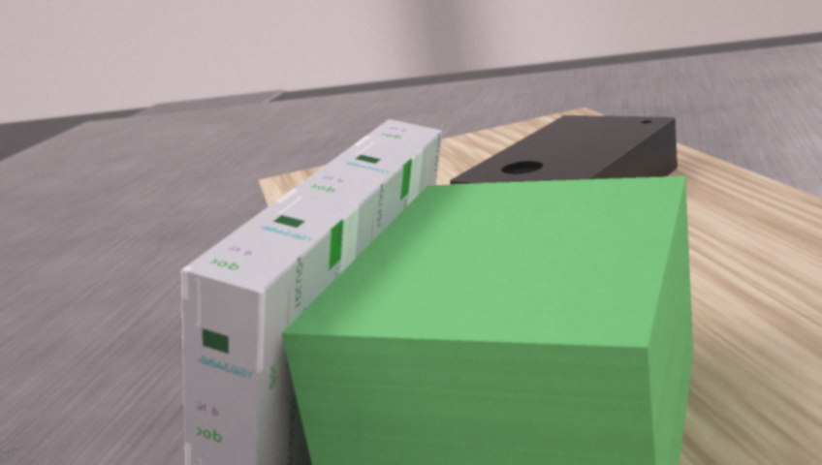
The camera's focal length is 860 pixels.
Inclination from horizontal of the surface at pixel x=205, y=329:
90 degrees
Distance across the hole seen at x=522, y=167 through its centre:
0.8in
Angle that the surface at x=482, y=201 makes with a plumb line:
90 degrees
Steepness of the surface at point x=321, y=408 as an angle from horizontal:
90 degrees
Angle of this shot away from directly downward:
70 degrees
